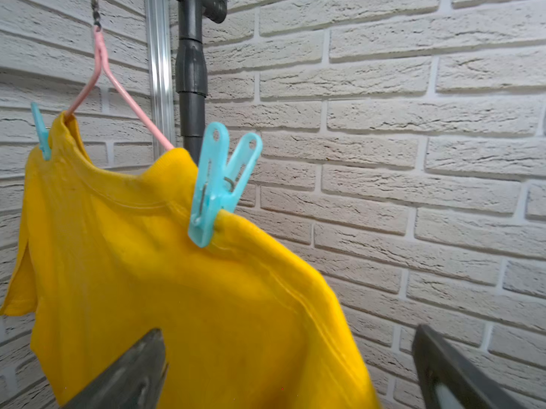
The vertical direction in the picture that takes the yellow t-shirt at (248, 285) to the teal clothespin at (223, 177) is up.
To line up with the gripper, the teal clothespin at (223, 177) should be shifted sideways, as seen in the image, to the right.
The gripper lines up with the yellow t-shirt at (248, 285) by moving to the left.
